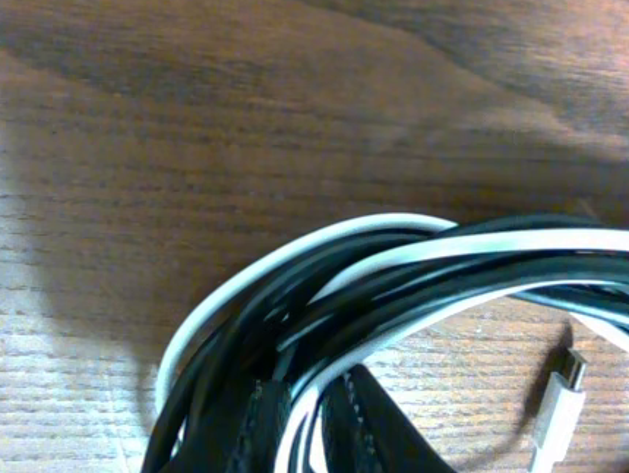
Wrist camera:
camera view, up or down, to get the fingers pointed at the white plug
Answer:
down
Side of the white plug with respect to the end effector: left or right?
Answer:
right
